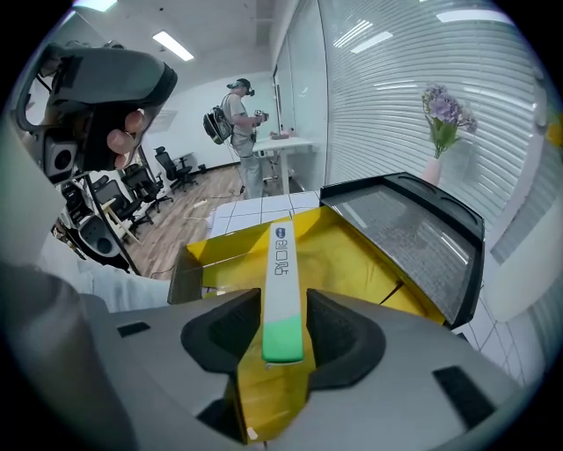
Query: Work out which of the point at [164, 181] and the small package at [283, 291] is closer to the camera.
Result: small package at [283, 291]
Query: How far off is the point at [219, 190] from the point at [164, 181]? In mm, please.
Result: 1661
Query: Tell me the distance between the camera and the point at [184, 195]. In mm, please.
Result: 2363
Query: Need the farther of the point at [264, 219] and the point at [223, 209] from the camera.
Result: point at [223, 209]
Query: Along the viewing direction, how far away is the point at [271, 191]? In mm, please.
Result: 2059
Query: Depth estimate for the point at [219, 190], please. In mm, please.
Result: 2317
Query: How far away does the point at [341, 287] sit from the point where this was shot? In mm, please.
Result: 142
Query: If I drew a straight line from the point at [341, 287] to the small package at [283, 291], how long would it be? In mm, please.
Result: 98
